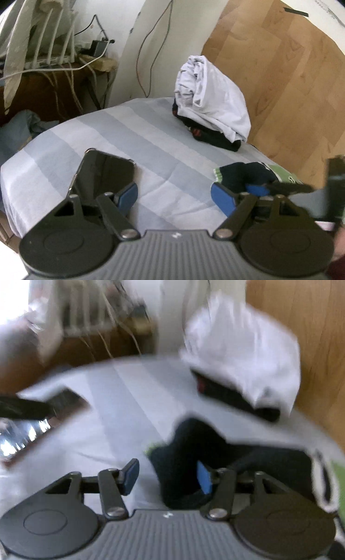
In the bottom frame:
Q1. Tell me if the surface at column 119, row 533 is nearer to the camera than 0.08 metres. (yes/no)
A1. Yes

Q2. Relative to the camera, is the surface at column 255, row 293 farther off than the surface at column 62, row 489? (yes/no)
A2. Yes

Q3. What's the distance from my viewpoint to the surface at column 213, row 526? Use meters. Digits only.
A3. 0.05

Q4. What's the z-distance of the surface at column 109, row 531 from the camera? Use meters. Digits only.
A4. 0.04

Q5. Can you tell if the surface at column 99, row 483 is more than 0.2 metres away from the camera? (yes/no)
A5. No

